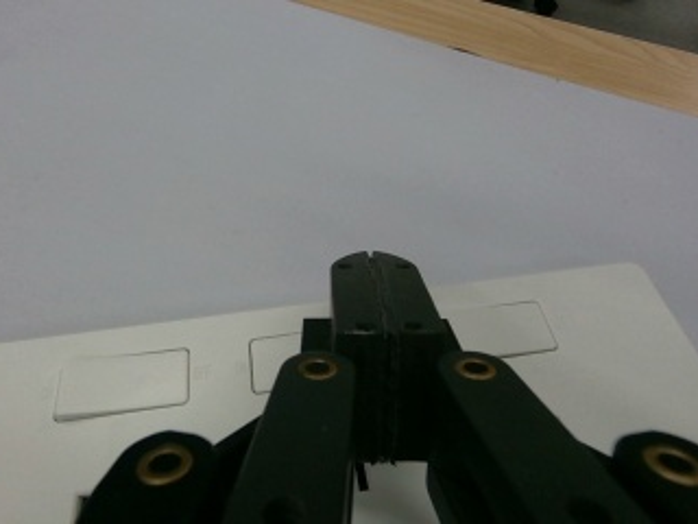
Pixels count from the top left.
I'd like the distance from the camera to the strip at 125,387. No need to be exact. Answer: Approximately 105 millimetres
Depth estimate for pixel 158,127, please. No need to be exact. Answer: Approximately 194 millimetres
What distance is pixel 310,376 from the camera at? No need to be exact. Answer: Approximately 67 millimetres
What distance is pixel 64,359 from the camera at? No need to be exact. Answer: Approximately 108 millimetres
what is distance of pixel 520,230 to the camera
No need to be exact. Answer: Approximately 169 millimetres
